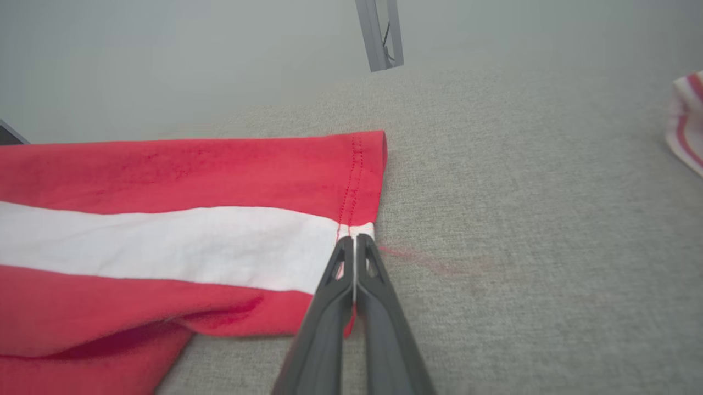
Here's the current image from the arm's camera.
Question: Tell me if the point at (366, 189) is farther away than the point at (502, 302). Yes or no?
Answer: yes

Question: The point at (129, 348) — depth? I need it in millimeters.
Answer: The estimated depth of the point at (129, 348) from the camera is 110 millimetres.

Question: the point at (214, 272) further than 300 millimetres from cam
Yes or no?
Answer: no

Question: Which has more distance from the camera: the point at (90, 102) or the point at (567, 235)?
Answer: From the camera's viewpoint, the farther of the point at (567, 235) and the point at (90, 102) is the point at (90, 102).

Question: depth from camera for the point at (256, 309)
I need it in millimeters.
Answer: The point at (256, 309) has a depth from the camera of 113 millimetres.

